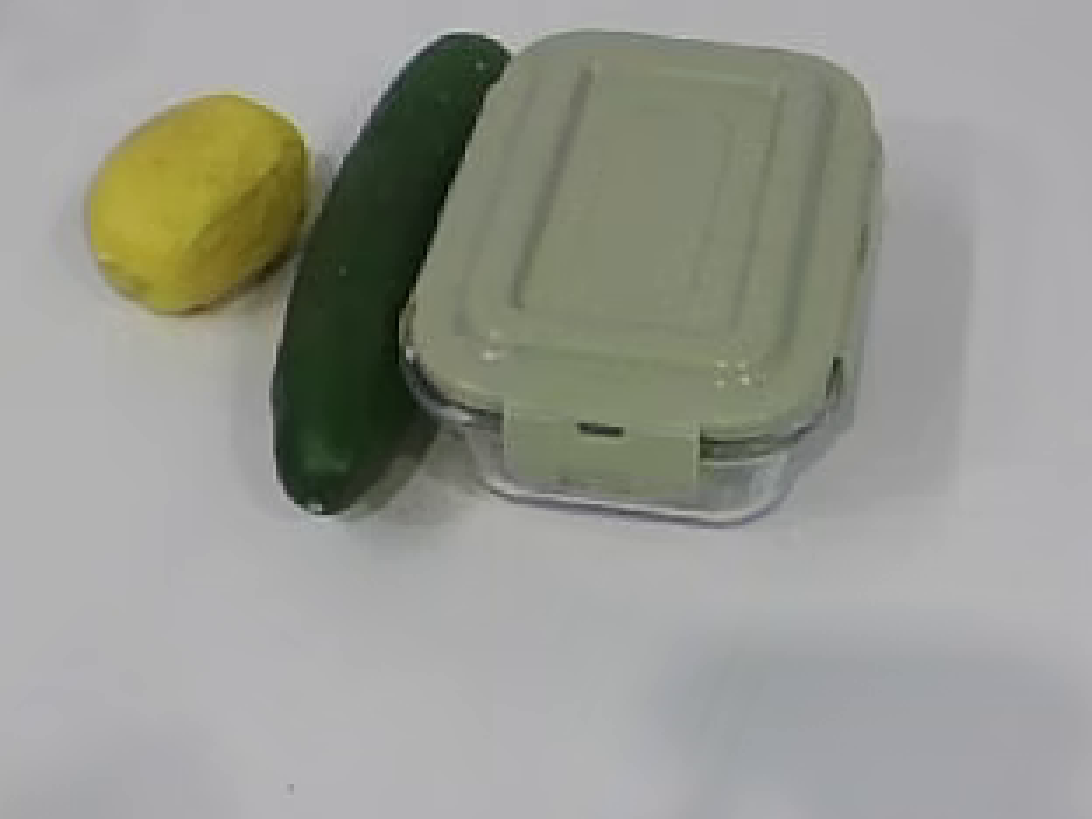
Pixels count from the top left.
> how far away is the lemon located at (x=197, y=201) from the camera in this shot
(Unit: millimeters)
Around 453 millimeters.
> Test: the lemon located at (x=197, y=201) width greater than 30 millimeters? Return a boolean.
true
